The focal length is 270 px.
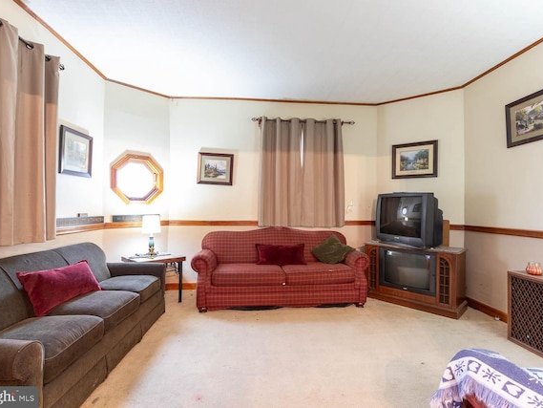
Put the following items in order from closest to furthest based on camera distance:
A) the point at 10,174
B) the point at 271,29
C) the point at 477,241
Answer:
the point at 10,174
the point at 271,29
the point at 477,241

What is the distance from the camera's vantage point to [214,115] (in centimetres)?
400

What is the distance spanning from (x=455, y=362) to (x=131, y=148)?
3.93 m

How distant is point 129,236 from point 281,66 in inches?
113

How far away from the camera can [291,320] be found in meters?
2.85

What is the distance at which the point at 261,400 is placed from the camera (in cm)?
165

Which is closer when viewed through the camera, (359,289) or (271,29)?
(271,29)

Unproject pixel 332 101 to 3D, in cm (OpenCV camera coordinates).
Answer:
(94, -157, 407)

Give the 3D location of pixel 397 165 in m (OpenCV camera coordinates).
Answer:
(1.87, -0.57, 3.90)

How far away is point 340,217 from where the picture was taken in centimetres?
394

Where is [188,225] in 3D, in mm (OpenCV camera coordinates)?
(-1218, 323, 3937)

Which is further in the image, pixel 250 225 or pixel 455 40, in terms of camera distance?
pixel 250 225

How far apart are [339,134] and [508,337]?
301 cm

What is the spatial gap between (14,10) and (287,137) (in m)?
2.97

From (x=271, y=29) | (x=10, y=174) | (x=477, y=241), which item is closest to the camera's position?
(x=10, y=174)

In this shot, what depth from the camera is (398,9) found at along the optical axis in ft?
6.93

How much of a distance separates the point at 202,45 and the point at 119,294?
7.99 ft

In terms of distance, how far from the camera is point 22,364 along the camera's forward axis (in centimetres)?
121

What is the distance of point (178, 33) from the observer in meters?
2.50

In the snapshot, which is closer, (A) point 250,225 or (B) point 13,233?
(B) point 13,233

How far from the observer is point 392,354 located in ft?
7.13

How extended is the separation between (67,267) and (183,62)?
7.71 ft

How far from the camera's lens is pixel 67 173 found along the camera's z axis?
2726 mm
